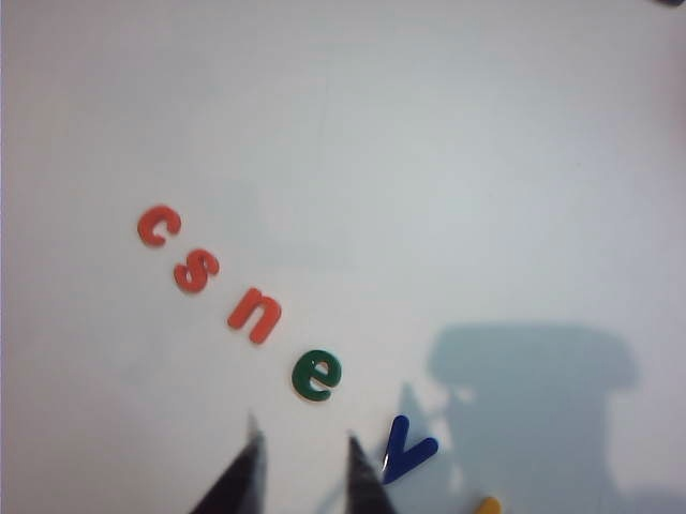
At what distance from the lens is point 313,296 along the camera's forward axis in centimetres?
25.4

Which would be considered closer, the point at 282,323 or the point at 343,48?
the point at 282,323

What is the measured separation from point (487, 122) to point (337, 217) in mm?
98

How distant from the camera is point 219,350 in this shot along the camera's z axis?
25.3 cm

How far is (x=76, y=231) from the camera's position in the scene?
296 millimetres

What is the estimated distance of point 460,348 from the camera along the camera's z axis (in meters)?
0.231

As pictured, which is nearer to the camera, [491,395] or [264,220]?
[491,395]

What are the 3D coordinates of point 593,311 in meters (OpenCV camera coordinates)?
(0.112, 0.026, 0.226)

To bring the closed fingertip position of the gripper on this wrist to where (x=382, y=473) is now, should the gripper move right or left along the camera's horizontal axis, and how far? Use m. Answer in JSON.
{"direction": "right", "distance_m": 0.024}

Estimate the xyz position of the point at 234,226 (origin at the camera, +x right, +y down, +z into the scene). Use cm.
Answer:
(-6.5, -1.7, 27.7)

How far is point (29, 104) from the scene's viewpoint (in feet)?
1.118

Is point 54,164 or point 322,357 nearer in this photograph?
point 322,357

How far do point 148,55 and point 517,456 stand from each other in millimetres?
331

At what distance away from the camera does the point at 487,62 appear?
282 mm

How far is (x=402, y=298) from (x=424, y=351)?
2.9 centimetres

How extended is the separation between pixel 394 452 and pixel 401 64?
21.6 centimetres

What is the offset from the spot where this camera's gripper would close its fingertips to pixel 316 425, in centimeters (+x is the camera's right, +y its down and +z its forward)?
(-0.6, 4.4, 13.6)

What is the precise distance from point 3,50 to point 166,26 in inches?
5.39

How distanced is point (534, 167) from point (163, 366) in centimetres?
22.0

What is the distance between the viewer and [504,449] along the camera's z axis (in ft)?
0.700

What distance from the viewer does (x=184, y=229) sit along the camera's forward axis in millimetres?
282

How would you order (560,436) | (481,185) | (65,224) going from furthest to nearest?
(65,224), (481,185), (560,436)

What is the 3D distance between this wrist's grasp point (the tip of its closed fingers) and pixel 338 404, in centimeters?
14.2

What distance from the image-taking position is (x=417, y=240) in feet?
0.832

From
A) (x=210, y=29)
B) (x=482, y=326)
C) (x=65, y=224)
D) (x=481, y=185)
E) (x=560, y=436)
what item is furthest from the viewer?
(x=210, y=29)

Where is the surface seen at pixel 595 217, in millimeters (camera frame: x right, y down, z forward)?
(121, -18, 240)

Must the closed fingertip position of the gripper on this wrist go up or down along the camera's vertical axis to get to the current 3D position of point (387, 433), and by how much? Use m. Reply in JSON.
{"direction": "down", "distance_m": 0.045}
